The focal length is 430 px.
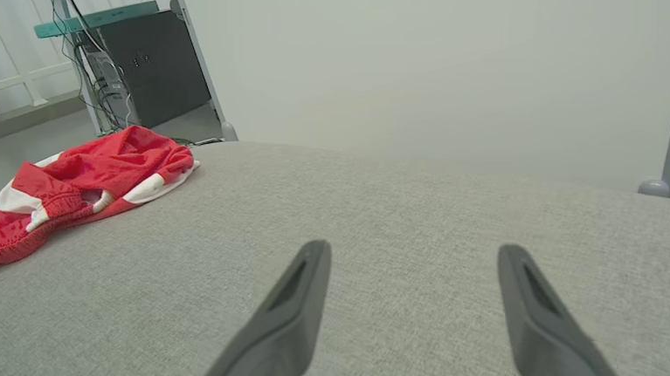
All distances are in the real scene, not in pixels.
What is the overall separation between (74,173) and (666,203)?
1.745ft

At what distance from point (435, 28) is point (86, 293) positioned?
1.840 ft

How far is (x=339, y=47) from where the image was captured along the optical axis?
0.800 m

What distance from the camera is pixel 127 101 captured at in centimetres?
208.4

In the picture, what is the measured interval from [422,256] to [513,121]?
0.439 m

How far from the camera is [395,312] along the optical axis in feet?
0.748

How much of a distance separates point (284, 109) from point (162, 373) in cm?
80.1

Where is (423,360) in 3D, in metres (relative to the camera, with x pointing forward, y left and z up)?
(0.194, -0.041, -0.083)

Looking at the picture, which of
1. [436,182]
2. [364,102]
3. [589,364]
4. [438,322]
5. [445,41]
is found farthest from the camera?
[364,102]

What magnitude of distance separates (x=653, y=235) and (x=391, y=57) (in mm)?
558

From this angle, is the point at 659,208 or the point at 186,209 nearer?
the point at 659,208

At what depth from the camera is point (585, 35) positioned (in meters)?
0.511

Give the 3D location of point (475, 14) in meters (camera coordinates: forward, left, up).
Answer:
(0.602, -0.198, 0.248)

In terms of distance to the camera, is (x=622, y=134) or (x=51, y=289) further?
(x=622, y=134)

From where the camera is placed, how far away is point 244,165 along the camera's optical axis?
516 mm

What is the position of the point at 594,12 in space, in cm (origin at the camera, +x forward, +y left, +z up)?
(49.4, -31.7, 22.0)

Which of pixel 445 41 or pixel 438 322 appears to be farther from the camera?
pixel 445 41

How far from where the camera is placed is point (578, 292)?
208 mm

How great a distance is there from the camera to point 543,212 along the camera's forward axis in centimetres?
29.5

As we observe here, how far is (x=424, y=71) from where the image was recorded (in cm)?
69.9

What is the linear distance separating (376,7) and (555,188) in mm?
487

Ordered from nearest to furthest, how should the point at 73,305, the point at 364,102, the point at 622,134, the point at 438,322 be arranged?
the point at 438,322
the point at 73,305
the point at 622,134
the point at 364,102

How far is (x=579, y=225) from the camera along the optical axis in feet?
0.886
